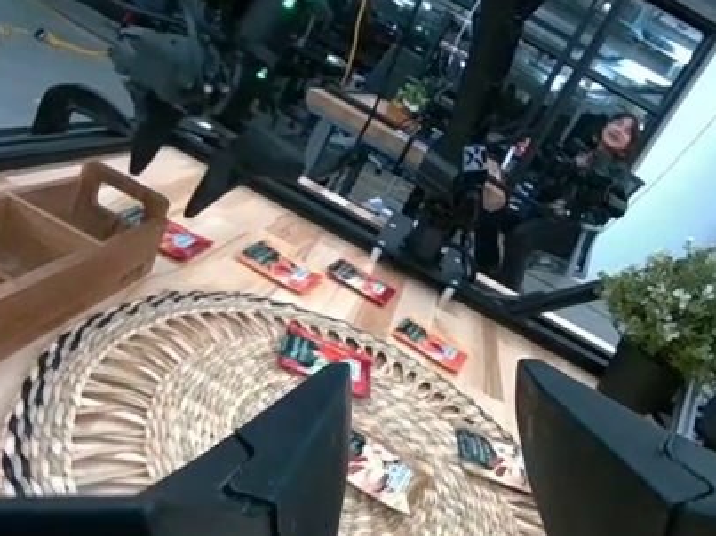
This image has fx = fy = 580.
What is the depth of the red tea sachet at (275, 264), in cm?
59.6
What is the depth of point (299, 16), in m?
0.460
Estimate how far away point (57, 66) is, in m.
3.678
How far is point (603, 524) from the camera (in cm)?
7.4
